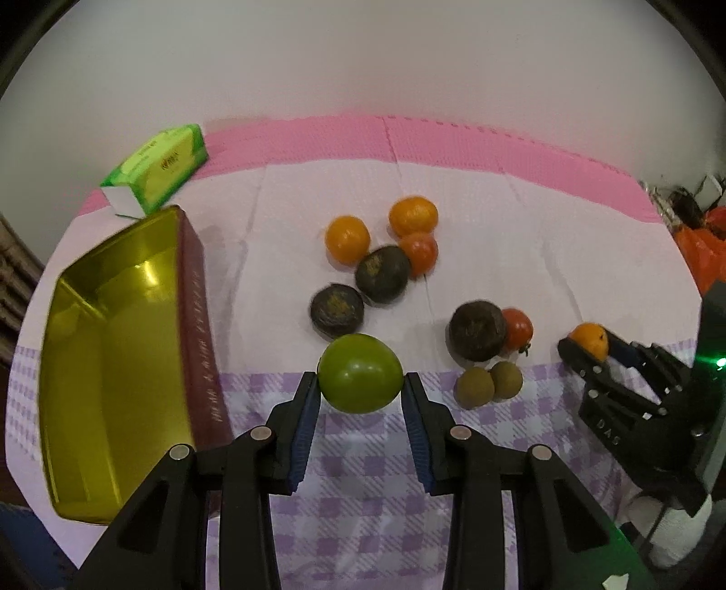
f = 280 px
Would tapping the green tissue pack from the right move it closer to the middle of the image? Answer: No
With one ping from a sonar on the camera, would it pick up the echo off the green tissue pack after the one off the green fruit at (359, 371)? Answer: Yes
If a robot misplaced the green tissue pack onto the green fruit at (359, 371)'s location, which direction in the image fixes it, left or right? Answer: Left
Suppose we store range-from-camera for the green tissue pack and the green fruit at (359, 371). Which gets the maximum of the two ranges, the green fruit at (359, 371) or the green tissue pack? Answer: The green tissue pack
